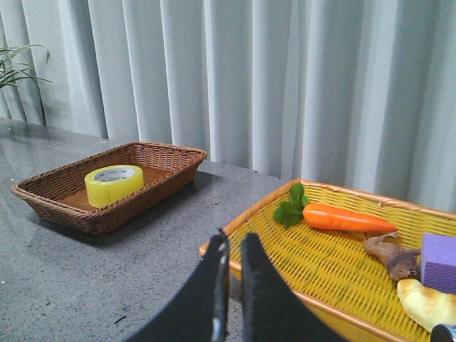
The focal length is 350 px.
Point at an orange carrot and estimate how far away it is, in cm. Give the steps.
Position in the image: (322, 216)
Opposite edges: (349, 230), (351, 210)
Size in the image = sqrt((351 - 349)^2 + (230 - 210)^2) = 20 px
Actual size: about 3.2 cm
Distance = focal length * actual size / size in the image = 350 * 3.2 / 20 = 56.0 cm
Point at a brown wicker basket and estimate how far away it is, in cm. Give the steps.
Position in the image: (55, 194)
Opposite edges: (39, 216), (205, 157)
Size in the image = sqrt((205 - 39)^2 + (216 - 157)^2) = 176 px
Actual size: about 34.0 cm
Distance = focal length * actual size / size in the image = 350 * 34.0 / 176 = 67.6 cm
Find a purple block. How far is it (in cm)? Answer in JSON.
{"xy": [439, 247], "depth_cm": 43.5}
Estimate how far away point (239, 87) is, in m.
0.872
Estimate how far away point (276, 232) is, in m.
0.564
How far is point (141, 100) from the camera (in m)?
1.003
